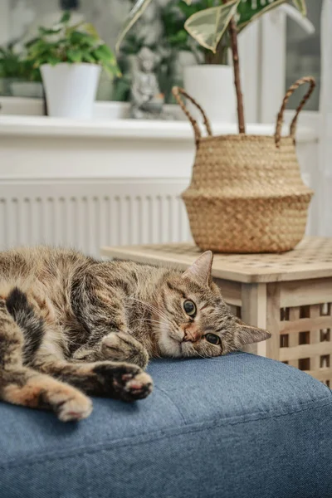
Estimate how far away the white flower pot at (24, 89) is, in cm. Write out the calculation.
Endpoints: (10, 88), (43, 90)
Physical span ≈ 11.8 cm
Apparent span = √((43 - 10)² + (90 - 88)²) = 33 px
Focal length ≈ 690 px
Depth = focal length × physical span / apparent span = 690 × 11.8 / 33 = 246.7 cm
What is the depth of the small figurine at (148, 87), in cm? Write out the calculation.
Endpoints: (145, 46), (147, 118)
Physical span ≈ 26.5 cm
Apparent span = √((147 - 145)² + (118 - 46)²) = 72 px
Depth = focal length × physical span / apparent span = 690 × 26.5 / 72 = 254.0 cm
